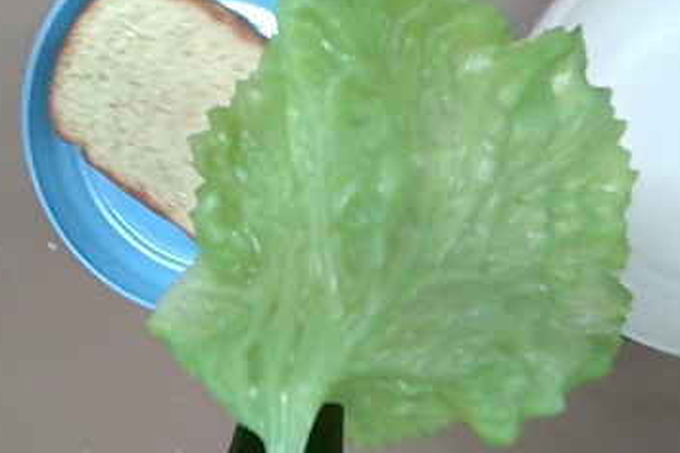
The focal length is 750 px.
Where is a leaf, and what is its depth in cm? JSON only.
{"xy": [406, 198], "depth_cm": 13.5}
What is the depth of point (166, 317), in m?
0.148
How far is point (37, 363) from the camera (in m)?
0.444
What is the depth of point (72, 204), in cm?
40.2
